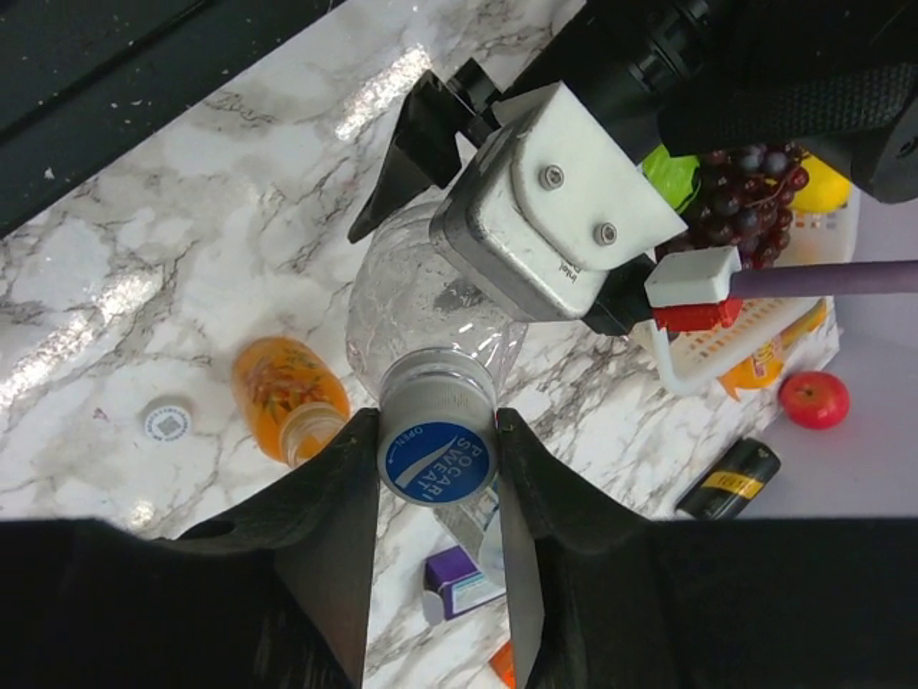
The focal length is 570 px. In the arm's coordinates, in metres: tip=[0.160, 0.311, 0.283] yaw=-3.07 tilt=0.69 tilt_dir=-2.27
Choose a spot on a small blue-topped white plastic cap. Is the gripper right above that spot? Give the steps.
Small blue-topped white plastic cap: pixel (438, 401)
Where the gripper would land: (439, 421)
Offset right in the picture ~ -0.007 m
Offset up in the picture ~ 0.014 m
Picture right, in the arm's axes = (cos(yaw), sin(yaw)) = (cos(-3.07), sin(-3.07)) = (-0.997, -0.072)
Picture up, in the arm's axes = (-sin(yaw), cos(yaw)) = (0.072, -0.997)
Move = offset right * picture right + offset up * picture up = -0.007 * (-0.997, -0.072) + 0.014 * (0.072, -0.997) = (0.008, -0.013) m
Target = tip + move = (0.160, 0.311) + (0.008, -0.013) = (0.168, 0.298) m
Distance to move = sqrt(0.008**2 + (-0.013)**2) = 0.015 m
Lined up (within 0.02 m)? 0.015 < 0.02, so yes
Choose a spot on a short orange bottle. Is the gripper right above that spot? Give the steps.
Short orange bottle: pixel (291, 401)
Where the gripper would land: (439, 421)
Offset right in the picture ~ -0.002 m
Offset up in the picture ~ -0.077 m, after correcting for the viewing angle (in raw pixels, the point is above the landing spot)
Picture right, in the arm's axes = (cos(yaw), sin(yaw)) = (cos(-3.07), sin(-3.07)) = (-0.997, -0.072)
Picture up, in the arm's axes = (-sin(yaw), cos(yaw)) = (0.072, -0.997)
Move = offset right * picture right + offset up * picture up = -0.002 * (-0.997, -0.072) + (-0.077) * (0.072, -0.997) = (-0.004, 0.077) m
Target = tip + move = (0.160, 0.311) + (-0.004, 0.077) = (0.156, 0.388) m
Distance to move = sqrt((-0.004)**2 + 0.077**2) = 0.077 m
Lined up (within 0.02 m)? 0.077 >= 0.02, so no
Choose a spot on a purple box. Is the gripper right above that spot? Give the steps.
Purple box: pixel (456, 589)
Where the gripper would land: (439, 421)
Offset right in the picture ~ 0.130 m
Offset up in the picture ~ -0.329 m
Picture right, in the arm's axes = (cos(yaw), sin(yaw)) = (cos(-3.07), sin(-3.07)) = (-0.997, -0.072)
Picture up, in the arm's axes = (-sin(yaw), cos(yaw)) = (0.072, -0.997)
Move = offset right * picture right + offset up * picture up = 0.130 * (-0.997, -0.072) + (-0.329) * (0.072, -0.997) = (-0.153, 0.319) m
Target = tip + move = (0.160, 0.311) + (-0.153, 0.319) = (0.007, 0.630) m
Distance to move = sqrt((-0.153)**2 + 0.319**2) = 0.354 m
Lined up (within 0.02 m)? 0.354 >= 0.02, so no
